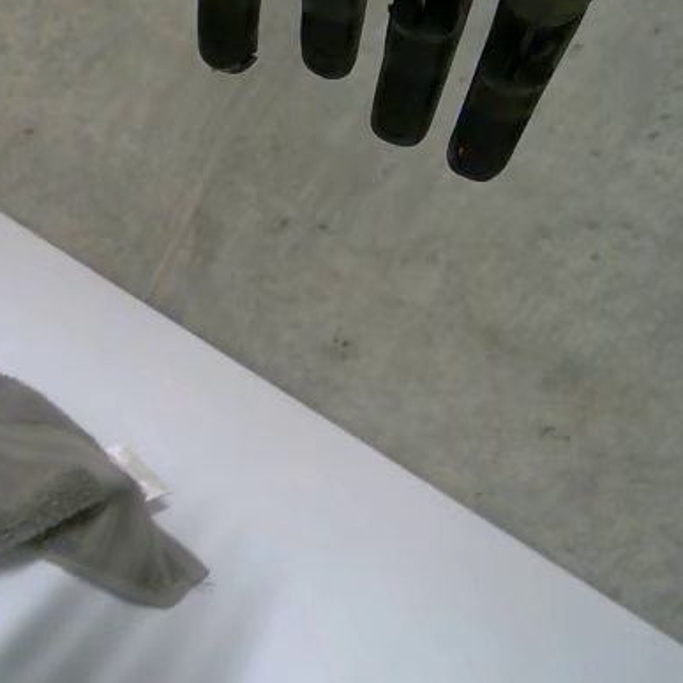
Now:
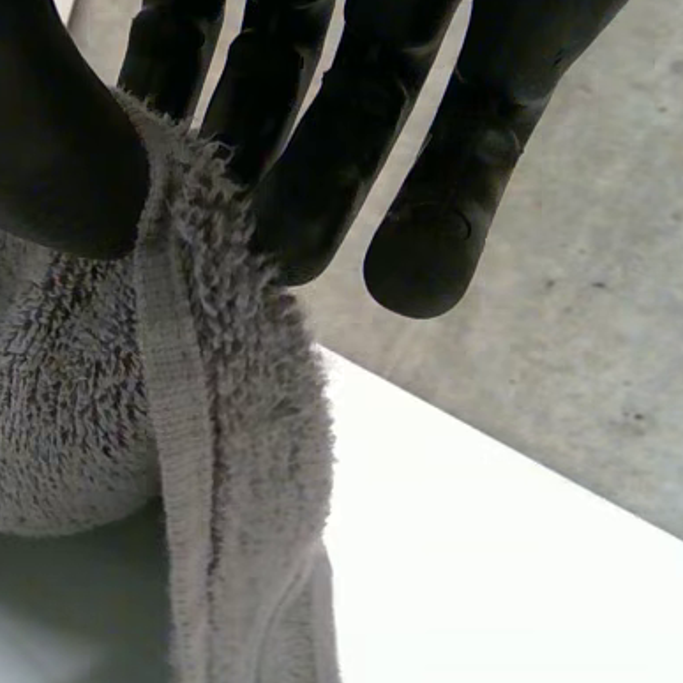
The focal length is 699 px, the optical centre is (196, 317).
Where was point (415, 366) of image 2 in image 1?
[169, 291]
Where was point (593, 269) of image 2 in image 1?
[319, 212]
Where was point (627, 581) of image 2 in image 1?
[295, 487]
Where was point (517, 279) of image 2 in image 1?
[257, 217]
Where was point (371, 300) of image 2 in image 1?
[132, 227]
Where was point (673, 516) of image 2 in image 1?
[363, 425]
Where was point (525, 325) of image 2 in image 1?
[261, 259]
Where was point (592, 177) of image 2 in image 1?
[322, 128]
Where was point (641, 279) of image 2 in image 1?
[354, 225]
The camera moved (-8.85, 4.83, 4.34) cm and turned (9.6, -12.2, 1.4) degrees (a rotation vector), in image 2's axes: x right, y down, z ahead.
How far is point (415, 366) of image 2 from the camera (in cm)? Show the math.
In image 1: (169, 291)
Lens distortion: small
Corrected for the turn = (169, 291) rotated by (-9.6, 12.2, -1.4) degrees = (321, 408)
Shift in x = 321 - 415 = -94 px
Pixels from centre = 321 - 196 = 125 px
Depth = (focal length × move right - pixels from centre × move ahead) / shift = (699 × (-8.85) - 125 × 4.34) / (-94) = (-6186.15 - 542.5) / (-94) = -6728.65 / (-94) = 71.6 cm
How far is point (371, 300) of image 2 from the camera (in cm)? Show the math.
In image 1: (132, 227)
Lens distortion: small
Corrected for the turn = (132, 227) rotated by (-9.6, 12.2, -1.4) degrees = (281, 345)
Shift in x = 281 - 371 = -90 px
Pixels from centre = 281 - 196 = 85 px
Depth = (focal length × move right - pixels from centre × move ahead) / shift = (699 × (-8.85) - 85 × 4.34) / (-90) = (-6186.15 - 368.9) / (-90) = -6555.05 / (-90) = 72.8 cm
